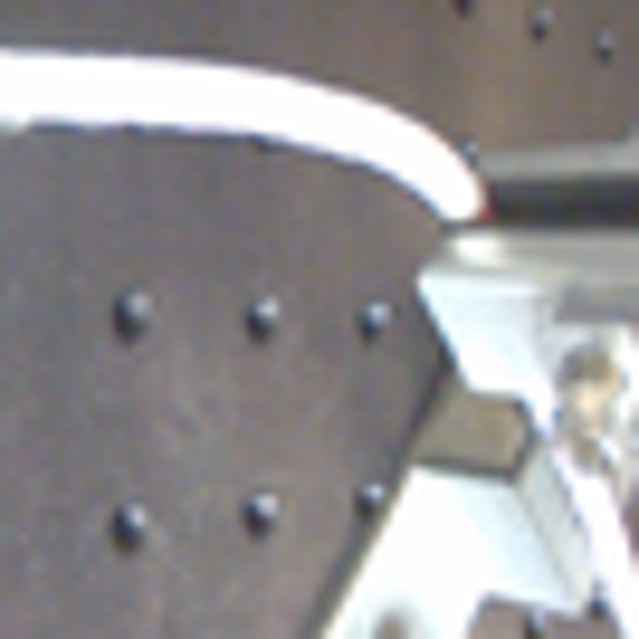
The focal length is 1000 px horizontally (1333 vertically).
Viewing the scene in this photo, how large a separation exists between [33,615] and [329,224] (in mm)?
73

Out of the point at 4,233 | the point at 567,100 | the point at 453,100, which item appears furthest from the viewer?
the point at 567,100

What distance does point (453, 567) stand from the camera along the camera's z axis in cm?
19.5

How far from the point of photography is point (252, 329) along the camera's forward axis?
0.17 meters

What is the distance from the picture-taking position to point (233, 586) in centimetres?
16.5

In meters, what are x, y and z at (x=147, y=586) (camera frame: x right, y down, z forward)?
(-0.027, 0.032, 0.155)

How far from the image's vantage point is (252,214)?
6.58 inches

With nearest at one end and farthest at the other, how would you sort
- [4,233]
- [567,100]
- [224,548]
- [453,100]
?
[4,233]
[224,548]
[453,100]
[567,100]

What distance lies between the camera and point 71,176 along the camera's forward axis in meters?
0.15

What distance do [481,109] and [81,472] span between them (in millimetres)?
102

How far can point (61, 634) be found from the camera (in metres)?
0.15

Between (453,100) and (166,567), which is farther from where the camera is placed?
(453,100)

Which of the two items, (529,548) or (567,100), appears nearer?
(529,548)

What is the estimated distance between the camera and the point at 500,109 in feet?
0.68

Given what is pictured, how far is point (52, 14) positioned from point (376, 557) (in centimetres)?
9.2

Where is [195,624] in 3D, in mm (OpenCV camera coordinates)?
(-20, 38, 161)

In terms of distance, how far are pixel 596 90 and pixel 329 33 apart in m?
0.08

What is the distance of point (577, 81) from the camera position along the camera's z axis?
0.22 metres

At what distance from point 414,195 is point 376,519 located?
0.05 metres

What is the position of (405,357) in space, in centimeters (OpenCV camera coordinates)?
(1.6, 0.5, 19.0)

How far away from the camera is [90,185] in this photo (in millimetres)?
148

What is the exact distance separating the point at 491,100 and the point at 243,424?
0.257 feet

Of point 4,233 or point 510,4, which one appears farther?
point 510,4
